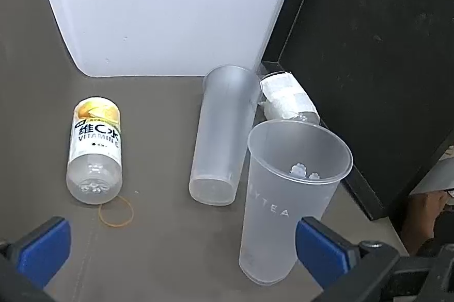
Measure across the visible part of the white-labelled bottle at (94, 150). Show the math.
Physical span ≈ 5.8 cm
Edges: (69, 150), (121, 150)
Span in the image = 121 − 69 = 52 px
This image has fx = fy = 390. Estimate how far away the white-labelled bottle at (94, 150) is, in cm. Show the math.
Distance from the camera = focal length × physical span / span in the image = 390 × 5.8 / 52 = 43.5 cm
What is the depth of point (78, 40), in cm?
62.2
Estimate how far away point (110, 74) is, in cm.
66.8
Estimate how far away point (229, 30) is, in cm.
63.9
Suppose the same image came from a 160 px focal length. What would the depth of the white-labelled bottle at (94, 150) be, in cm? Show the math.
Distance from the camera = focal length × physical span / span in the image = 160 × 5.8 / 52 = 17.8 cm
